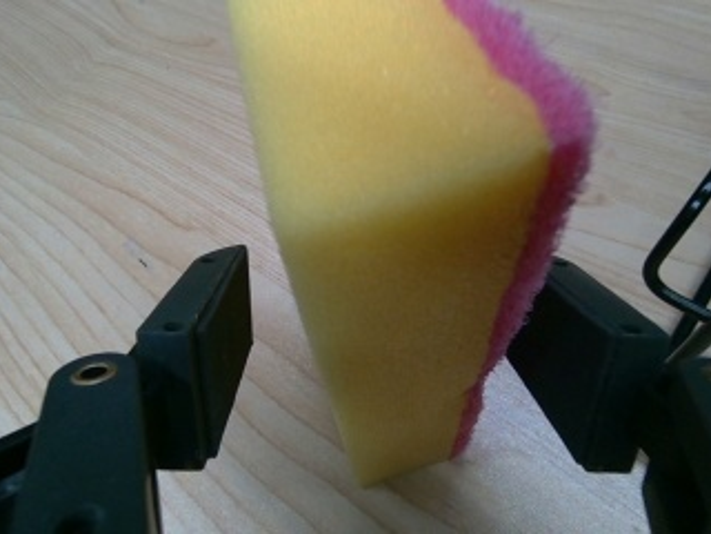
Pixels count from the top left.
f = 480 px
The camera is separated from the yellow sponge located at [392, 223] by 44 millimeters.
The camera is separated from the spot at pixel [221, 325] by 81 millimeters.
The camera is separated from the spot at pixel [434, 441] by 108 millimeters.
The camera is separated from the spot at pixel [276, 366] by 149 millimeters.
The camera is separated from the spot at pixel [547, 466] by 127 millimeters.
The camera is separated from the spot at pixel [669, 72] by 210 millimeters.
